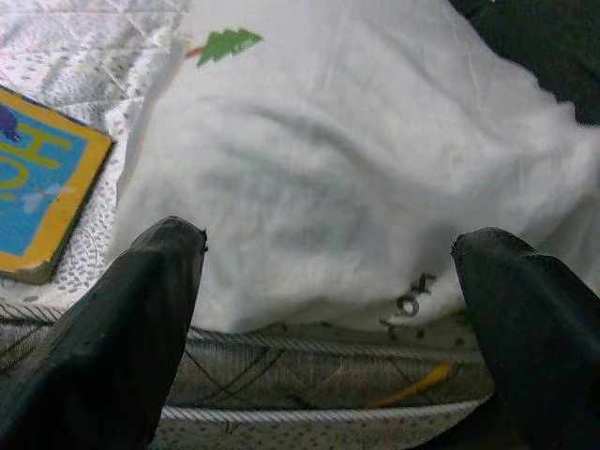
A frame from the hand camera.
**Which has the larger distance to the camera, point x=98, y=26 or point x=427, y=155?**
Point x=98, y=26

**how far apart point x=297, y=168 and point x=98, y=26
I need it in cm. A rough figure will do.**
46 centimeters

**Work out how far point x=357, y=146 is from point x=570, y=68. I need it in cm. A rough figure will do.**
24 centimeters

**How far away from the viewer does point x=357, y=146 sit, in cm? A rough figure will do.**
21 centimeters

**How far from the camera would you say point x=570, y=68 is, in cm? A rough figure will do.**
32 centimeters

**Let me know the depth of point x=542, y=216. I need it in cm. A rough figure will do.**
20 centimeters

